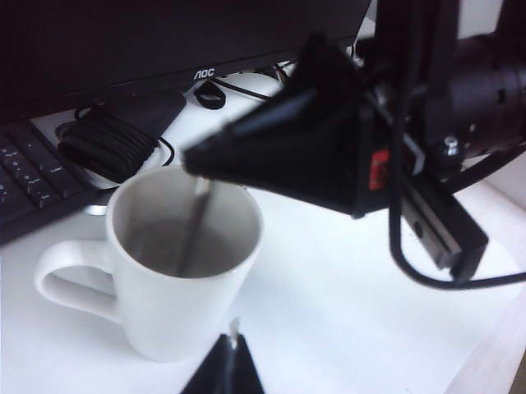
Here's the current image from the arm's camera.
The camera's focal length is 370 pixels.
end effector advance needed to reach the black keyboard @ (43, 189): 7.8 in.
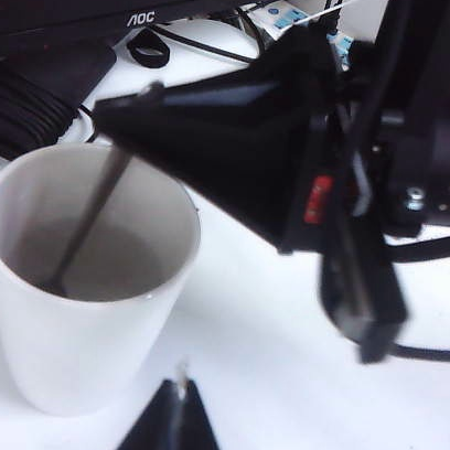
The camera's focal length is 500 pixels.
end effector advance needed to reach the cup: 3.0 in.
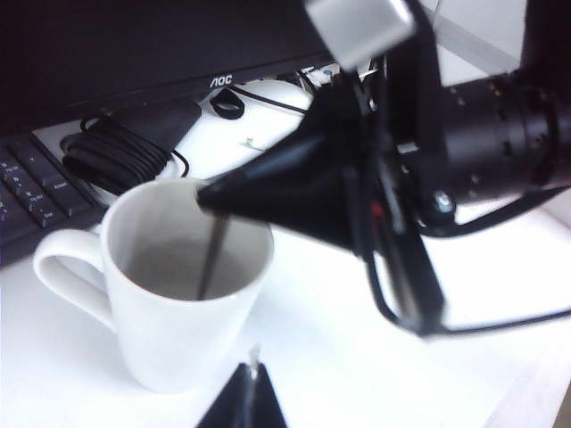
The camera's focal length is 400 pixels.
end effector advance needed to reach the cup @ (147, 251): 4.9 in.
